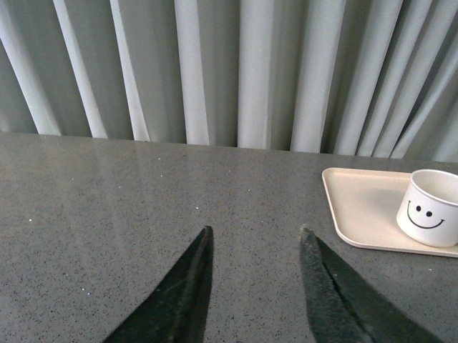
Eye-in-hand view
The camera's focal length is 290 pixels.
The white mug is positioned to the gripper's right.
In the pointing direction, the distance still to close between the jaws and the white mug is 9.6 inches.
